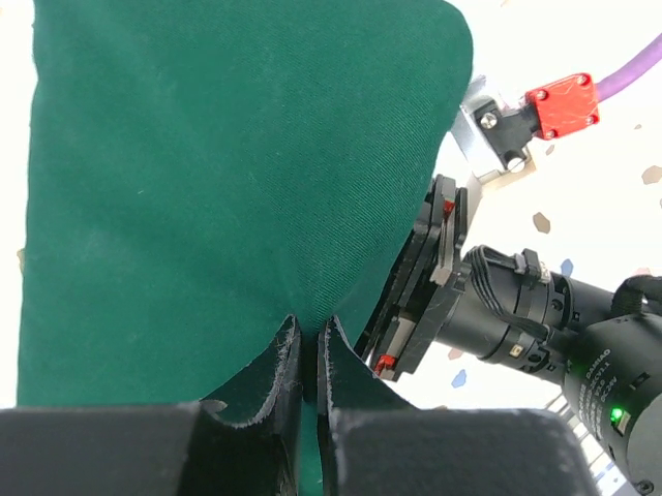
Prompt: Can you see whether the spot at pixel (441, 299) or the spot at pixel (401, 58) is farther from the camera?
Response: The spot at pixel (441, 299).

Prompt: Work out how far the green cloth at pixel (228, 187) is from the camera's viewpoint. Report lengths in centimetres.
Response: Roughly 15.3 cm.

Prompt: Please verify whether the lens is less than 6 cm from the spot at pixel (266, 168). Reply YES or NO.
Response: NO.

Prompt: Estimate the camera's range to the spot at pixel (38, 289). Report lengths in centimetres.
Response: Roughly 17.9 cm.

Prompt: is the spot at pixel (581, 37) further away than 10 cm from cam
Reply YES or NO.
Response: YES.

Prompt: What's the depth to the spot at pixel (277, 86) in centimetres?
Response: Roughly 14.1 cm.

